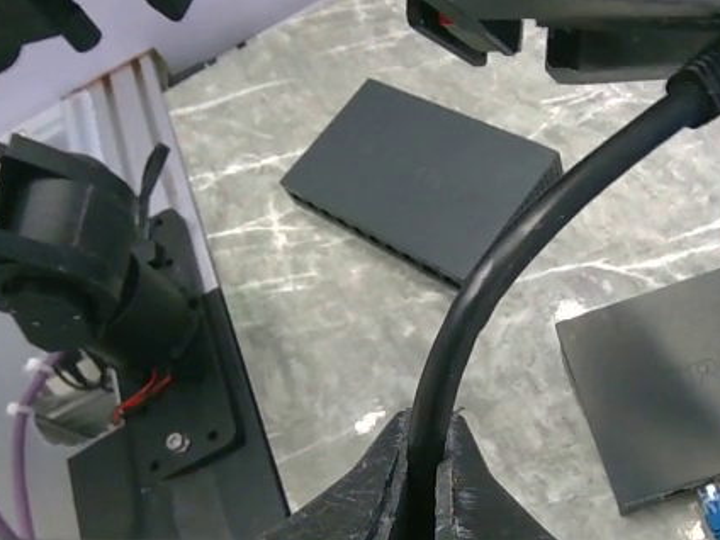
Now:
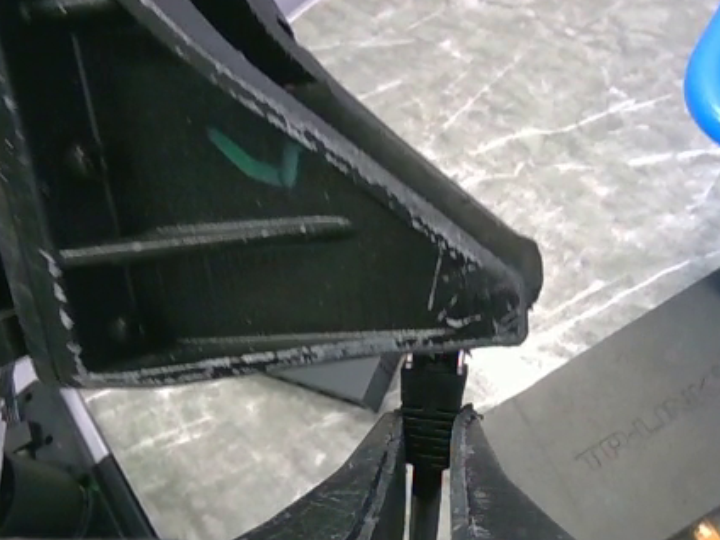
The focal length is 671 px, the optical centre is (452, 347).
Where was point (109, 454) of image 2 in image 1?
[218, 287]
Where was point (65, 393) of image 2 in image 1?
[190, 227]
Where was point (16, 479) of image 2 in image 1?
[139, 278]
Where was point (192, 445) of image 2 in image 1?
[294, 295]
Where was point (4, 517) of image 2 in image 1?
[125, 306]
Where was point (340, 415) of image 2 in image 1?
[437, 295]
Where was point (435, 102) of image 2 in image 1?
hidden
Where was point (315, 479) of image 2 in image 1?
[400, 348]
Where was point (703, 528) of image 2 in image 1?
out of view
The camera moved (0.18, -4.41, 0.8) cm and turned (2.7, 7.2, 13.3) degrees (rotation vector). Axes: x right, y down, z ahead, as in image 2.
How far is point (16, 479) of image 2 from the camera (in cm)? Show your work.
Same point in image 1: (139, 278)
Lens distortion: small
With the camera's turn undone = (139, 278) rotated by (-2.7, -7.2, -13.3) degrees = (26, 395)
Disparity in y = 395 - 479 = -84 px
Pixels from centre = 395 - 347 = 48 px
Depth = (focal length * move down - pixels from centre * move ahead) / disparity = (671 * (-4.41) - 48 * 0.8) / (-84) = (-2959.11 - 38.4) / (-84) = -2997.51 / (-84) = 35.7 cm
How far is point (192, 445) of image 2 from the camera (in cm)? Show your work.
Same point in image 1: (294, 295)
Lens distortion: small
With the camera's turn undone = (294, 295) rotated by (-2.7, -7.2, -13.3) degrees = (198, 374)
Disparity in y = 374 - 445 = -71 px
Pixels from centre = 374 - 347 = 27 px
Depth = (focal length * move down - pixels from centre * move ahead) / disparity = (671 * (-4.41) - 27 * 0.8) / (-71) = (-2959.11 - 21.6) / (-71) = -2980.71 / (-71) = 42.0 cm
